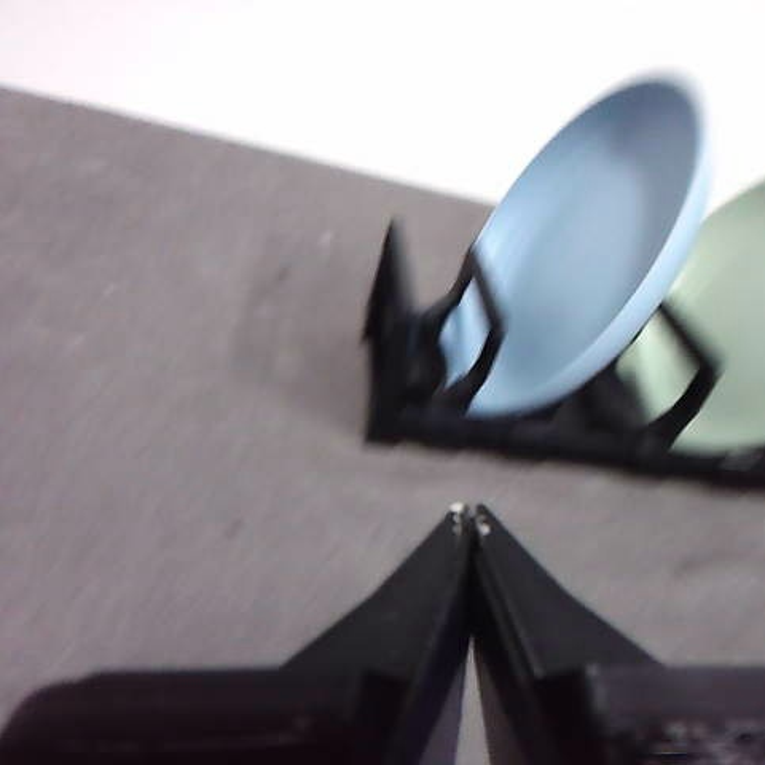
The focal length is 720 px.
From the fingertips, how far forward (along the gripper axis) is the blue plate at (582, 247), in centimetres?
31.5 cm.
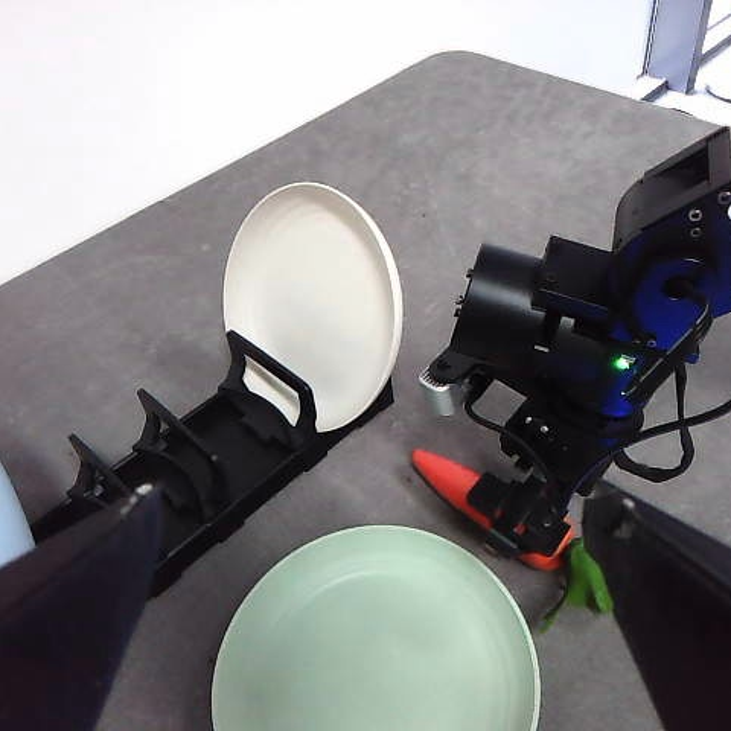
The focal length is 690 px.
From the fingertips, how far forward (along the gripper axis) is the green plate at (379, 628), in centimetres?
25.7 cm.
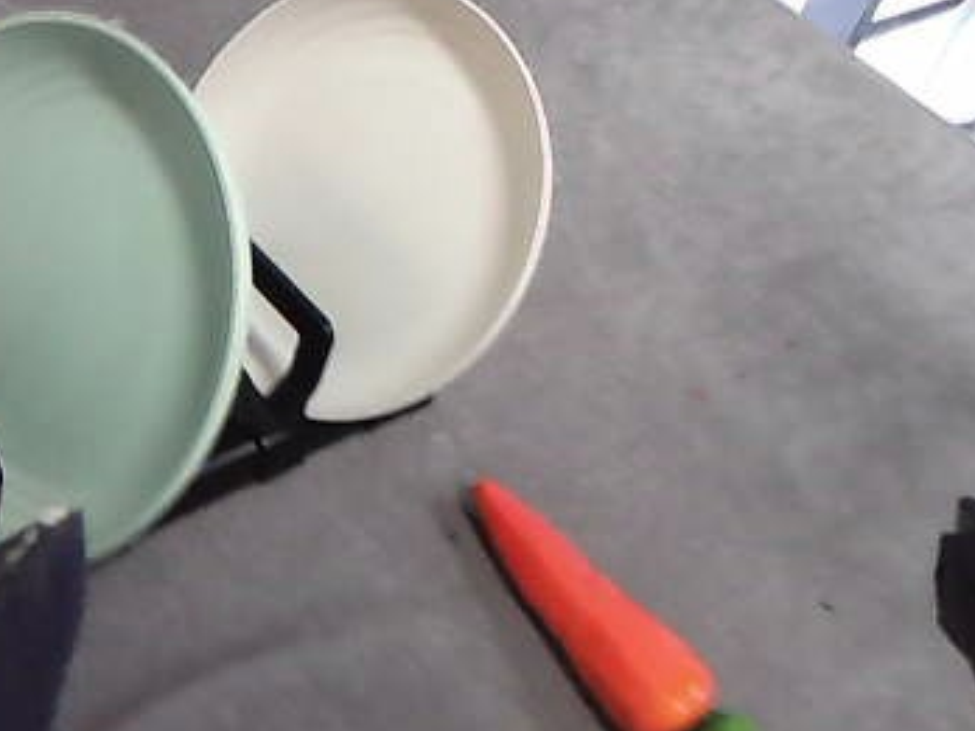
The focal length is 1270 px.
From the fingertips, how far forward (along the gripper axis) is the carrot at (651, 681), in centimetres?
28.2 cm.
